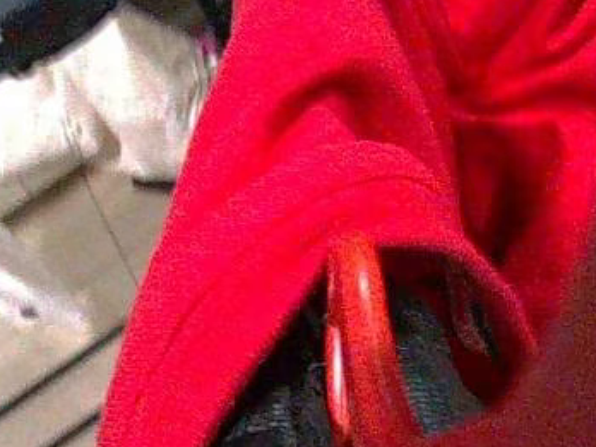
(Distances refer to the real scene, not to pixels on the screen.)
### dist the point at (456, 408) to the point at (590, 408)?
~15 mm.

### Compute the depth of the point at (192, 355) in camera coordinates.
~71 mm.

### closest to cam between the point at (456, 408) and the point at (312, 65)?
The point at (456, 408).

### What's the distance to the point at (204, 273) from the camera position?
~78 mm.

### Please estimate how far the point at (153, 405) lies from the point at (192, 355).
~6 mm.

